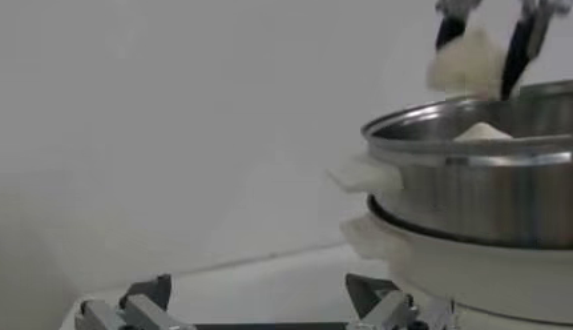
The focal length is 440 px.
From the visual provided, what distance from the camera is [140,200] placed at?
2.217ft

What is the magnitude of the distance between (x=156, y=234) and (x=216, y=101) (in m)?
0.235

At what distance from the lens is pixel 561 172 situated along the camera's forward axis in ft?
0.911

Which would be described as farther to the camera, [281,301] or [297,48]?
[297,48]

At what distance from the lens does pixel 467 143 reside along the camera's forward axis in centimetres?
30.3

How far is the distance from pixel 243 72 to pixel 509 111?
357 millimetres

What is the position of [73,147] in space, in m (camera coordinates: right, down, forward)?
(-0.331, -0.028, 0.646)

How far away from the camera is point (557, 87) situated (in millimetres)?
504

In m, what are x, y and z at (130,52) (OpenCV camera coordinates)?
(-0.234, -0.168, 0.637)

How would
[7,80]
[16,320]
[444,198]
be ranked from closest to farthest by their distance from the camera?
[444,198] → [7,80] → [16,320]

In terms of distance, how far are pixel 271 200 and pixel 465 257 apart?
16.29 inches

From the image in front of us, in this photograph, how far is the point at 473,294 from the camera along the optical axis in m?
0.331

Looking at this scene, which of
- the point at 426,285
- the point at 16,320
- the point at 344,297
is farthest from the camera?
the point at 16,320

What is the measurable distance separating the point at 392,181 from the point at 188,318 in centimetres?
35.2

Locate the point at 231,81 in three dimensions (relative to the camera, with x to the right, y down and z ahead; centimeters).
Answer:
(-8.5, -12.7, 66.8)

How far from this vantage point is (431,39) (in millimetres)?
702

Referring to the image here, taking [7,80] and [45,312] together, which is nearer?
[7,80]

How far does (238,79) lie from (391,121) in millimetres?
270

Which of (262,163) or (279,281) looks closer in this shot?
(279,281)

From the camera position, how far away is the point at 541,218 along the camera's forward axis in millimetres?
288

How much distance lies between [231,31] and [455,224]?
45.8 centimetres

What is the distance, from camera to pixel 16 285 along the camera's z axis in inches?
26.26

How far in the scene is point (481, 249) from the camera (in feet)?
1.019
